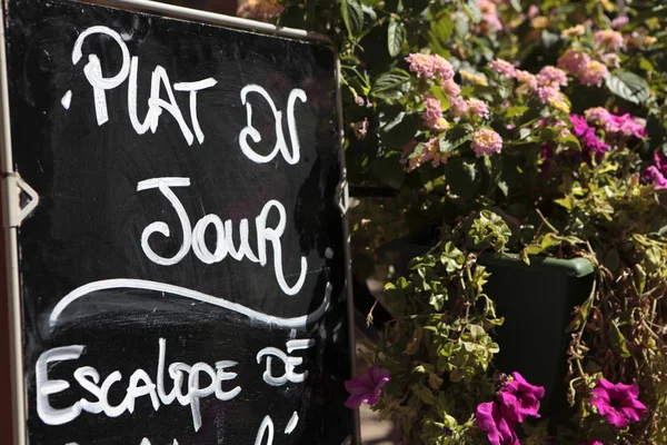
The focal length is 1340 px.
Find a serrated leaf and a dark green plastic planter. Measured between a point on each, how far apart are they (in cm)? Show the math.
Serrated leaf: at (628, 86), depth ≈ 161.5 cm
Dark green plastic planter: at (538, 319), depth ≈ 136.0 cm
Gap in the image plane ≈ 30.2 cm
Depth gap = 161.5 - 136.0 = 25.5 cm
Total distance = √(gap in the image plane² + depth gap²) = √(30.2² + 25.5²) = 39.5 cm
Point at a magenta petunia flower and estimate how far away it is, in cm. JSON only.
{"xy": [617, 122], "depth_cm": 153.6}
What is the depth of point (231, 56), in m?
1.285
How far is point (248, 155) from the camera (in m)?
1.289
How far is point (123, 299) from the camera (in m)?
1.197
